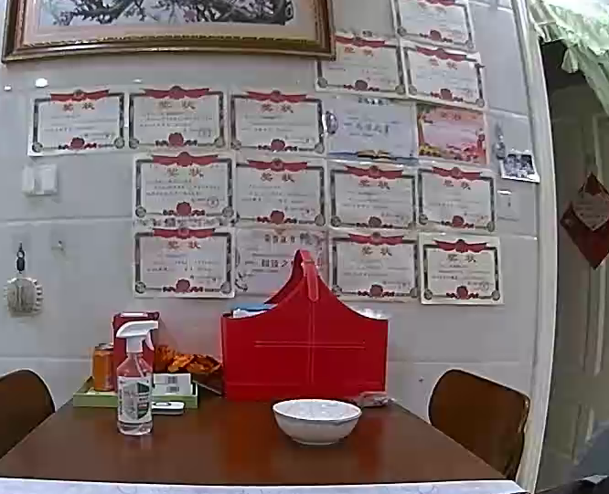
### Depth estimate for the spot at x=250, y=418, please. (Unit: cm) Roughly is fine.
~116 centimetres.

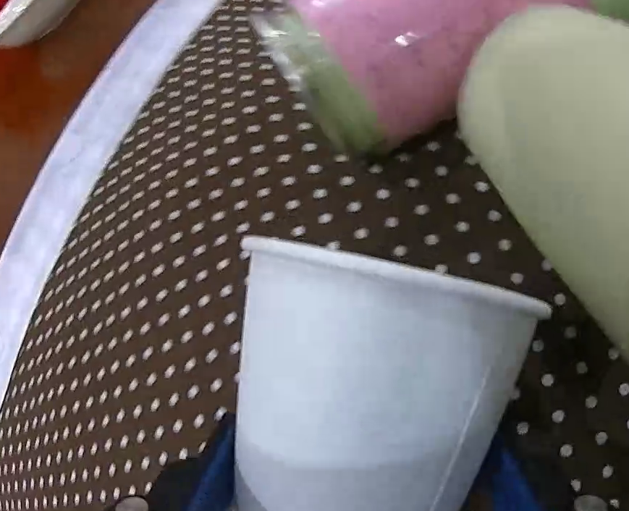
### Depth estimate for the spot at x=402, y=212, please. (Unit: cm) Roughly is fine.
~16 centimetres.

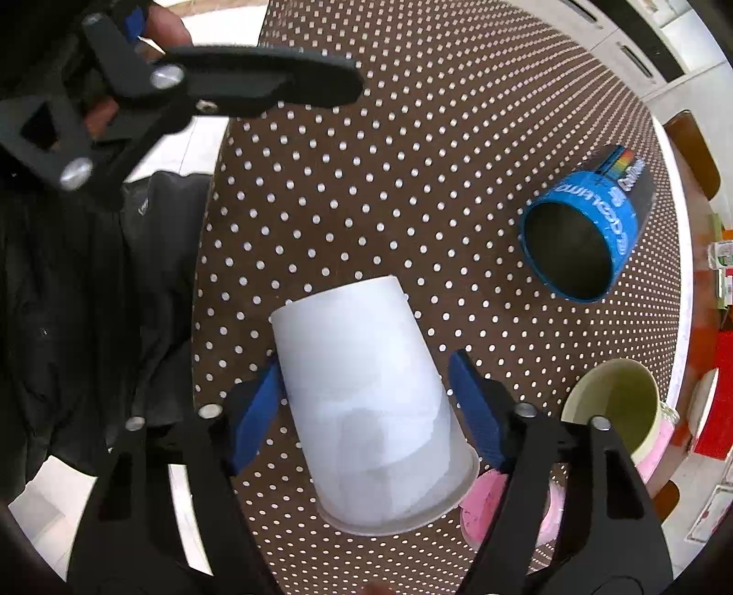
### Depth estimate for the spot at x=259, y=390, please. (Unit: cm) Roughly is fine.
~9 centimetres.

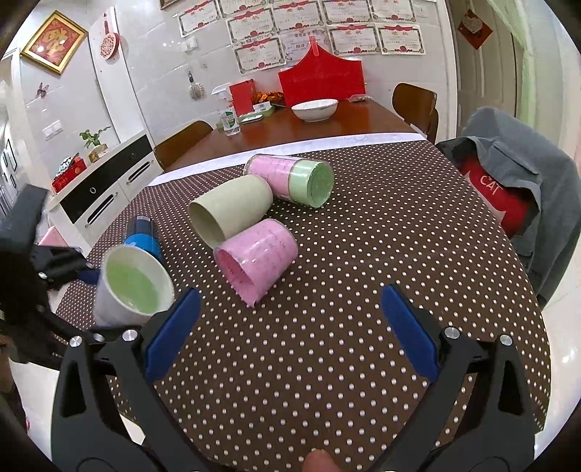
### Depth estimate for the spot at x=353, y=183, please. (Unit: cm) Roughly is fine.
~35 centimetres.

